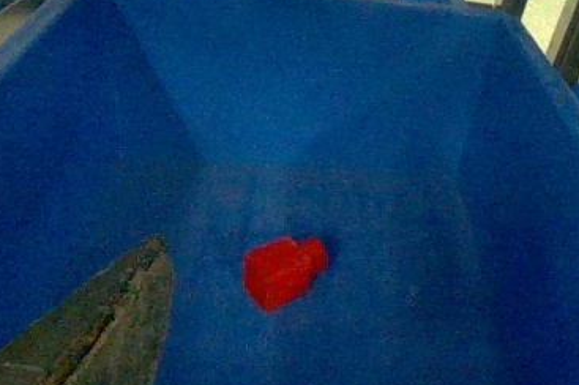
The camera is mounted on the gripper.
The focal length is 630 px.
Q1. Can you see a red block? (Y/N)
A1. Y.

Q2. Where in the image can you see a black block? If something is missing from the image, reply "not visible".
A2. not visible

